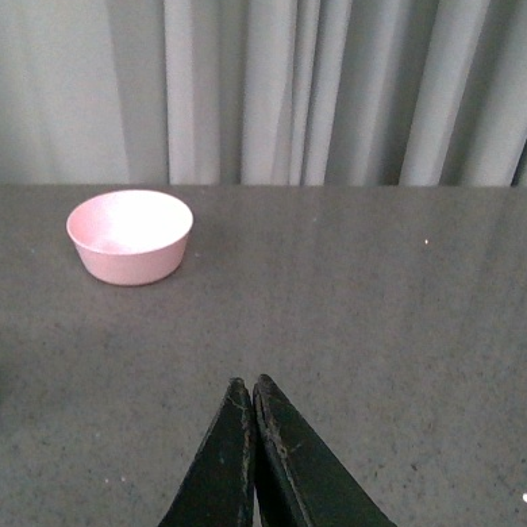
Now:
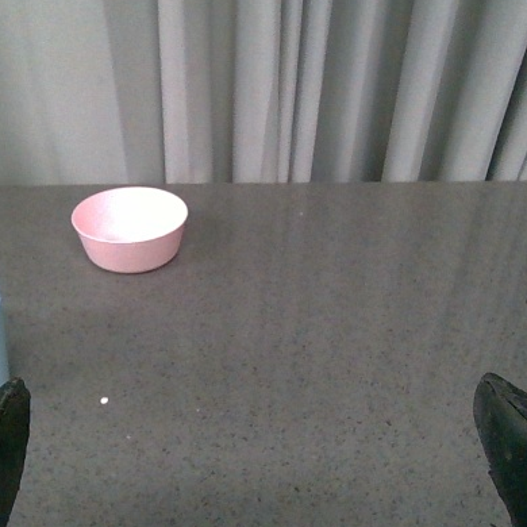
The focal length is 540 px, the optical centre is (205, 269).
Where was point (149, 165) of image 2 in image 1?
[152, 164]
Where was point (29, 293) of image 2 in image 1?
[19, 307]
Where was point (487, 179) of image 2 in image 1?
[513, 184]
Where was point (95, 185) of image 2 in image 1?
[94, 185]
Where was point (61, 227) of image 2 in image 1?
[56, 232]
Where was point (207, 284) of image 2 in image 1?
[213, 299]
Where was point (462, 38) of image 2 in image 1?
[492, 33]
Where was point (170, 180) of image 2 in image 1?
[175, 180]
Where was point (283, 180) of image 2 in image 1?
[295, 182]
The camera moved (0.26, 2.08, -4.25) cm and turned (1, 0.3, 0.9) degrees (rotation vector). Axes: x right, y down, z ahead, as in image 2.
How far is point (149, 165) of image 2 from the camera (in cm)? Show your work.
Match in image 1: (152, 164)
Lens distortion: small
Corrected for the turn = (152, 164) rotated by (-1, -0.3, -0.9) degrees = (148, 175)
Shift in y = 175 - 165 = 10 px
Pixels from centre = 175 - 269 = -94 px
Depth = (focal length * move down - pixels from centre * move ahead) / shift = (540 * 2.08 - (-94) * (-4.25)) / 10 = (1123.2 - 399.5) / 10 = 723.7 / 10 = 72.4 cm
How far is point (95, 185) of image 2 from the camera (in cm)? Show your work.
Match in image 1: (94, 185)
Lens distortion: small
Corrected for the turn = (94, 185) rotated by (-1, -0.3, -0.9) degrees = (90, 196)
Shift in y = 196 - 185 = 11 px
Pixels from centre = 196 - 269 = -73 px
Depth = (focal length * move down - pixels from centre * move ahead) / shift = (540 * 2.08 - (-73) * (-4.25)) / 11 = (1123.2 - 310.25) / 11 = 812.95 / 11 = 73.9 cm
